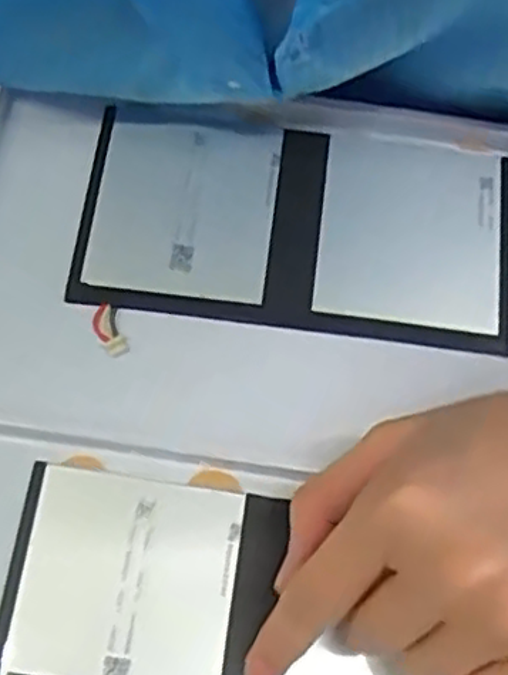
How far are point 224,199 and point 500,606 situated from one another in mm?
198

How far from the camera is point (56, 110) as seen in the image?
363 millimetres

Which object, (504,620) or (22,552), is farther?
(22,552)

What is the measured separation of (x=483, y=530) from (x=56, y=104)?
255 mm

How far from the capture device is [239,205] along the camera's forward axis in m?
0.350

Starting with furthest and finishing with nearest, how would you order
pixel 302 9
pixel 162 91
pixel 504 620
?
1. pixel 162 91
2. pixel 302 9
3. pixel 504 620

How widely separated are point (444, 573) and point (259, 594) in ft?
0.302

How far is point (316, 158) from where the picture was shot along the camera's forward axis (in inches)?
14.13

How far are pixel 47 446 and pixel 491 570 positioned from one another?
0.166 m

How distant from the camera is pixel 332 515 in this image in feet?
0.885

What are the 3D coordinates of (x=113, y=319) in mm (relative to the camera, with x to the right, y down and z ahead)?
(-56, -7, 330)

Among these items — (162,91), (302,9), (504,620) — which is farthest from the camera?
(162,91)

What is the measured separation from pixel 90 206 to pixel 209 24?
3.80 inches

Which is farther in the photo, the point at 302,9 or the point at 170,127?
the point at 170,127

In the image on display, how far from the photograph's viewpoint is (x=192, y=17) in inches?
11.10

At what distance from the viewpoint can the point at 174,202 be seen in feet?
1.143

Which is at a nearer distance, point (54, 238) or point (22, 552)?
point (22, 552)

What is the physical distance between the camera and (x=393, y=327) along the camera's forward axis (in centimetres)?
34.4

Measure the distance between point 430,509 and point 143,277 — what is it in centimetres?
16.0

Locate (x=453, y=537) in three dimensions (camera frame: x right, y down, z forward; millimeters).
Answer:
(51, 52, 218)

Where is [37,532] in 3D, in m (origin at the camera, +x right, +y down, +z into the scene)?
(-0.077, 0.070, 0.297)

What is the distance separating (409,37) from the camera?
0.295 metres

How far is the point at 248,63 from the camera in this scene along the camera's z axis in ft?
0.974
